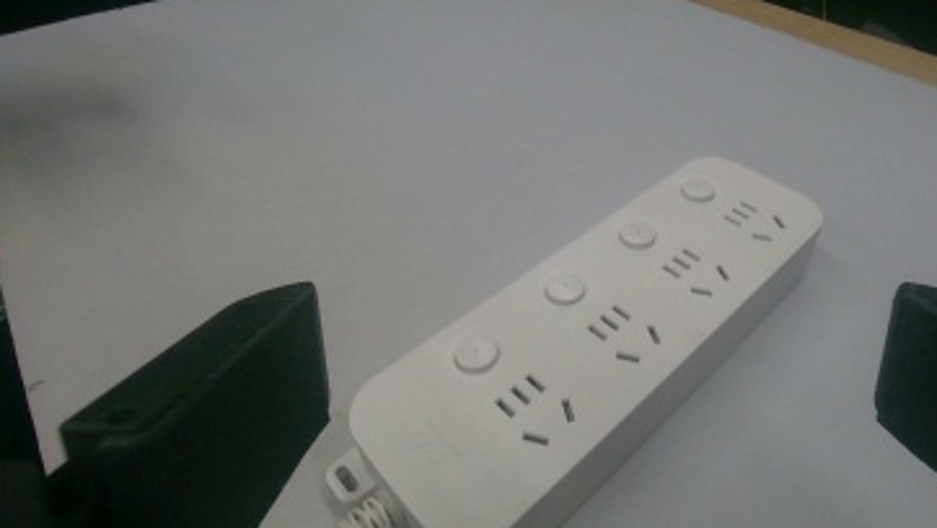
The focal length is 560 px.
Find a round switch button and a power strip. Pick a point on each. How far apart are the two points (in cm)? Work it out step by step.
Round switch button: at (474, 353), depth ≈ 18.5 cm
Power strip: at (506, 415), depth ≈ 17.0 cm
Gap across the image ≈ 2.0 cm
Depth gap = 18.5 - 17.0 = 1.5 cm
Distance = √(gap across the image² + depth gap²) = √(2.0² + 1.5²) = 2.5 cm
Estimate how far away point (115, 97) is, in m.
0.38
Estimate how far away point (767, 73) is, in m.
0.39
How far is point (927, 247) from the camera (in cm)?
26.6
